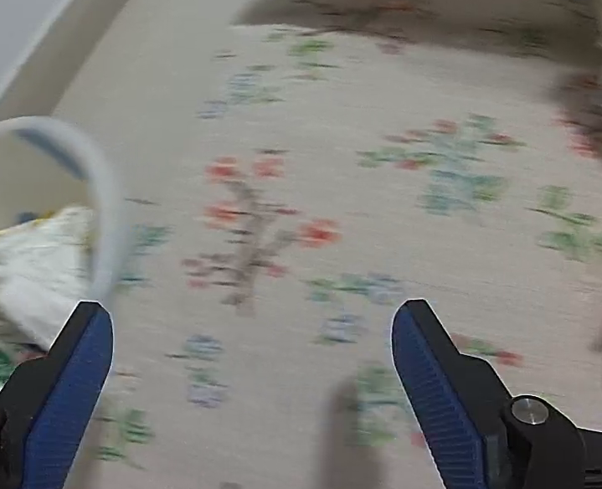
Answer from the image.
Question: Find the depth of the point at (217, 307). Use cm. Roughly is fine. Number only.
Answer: 15

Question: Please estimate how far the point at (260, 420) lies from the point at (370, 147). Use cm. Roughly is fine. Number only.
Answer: 9

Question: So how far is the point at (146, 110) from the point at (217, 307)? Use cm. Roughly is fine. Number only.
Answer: 54

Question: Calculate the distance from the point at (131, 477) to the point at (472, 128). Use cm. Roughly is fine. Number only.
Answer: 15

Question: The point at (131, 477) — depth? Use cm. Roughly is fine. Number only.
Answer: 13

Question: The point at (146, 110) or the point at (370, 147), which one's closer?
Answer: point at (370, 147)

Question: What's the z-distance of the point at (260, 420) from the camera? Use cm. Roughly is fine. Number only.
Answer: 13

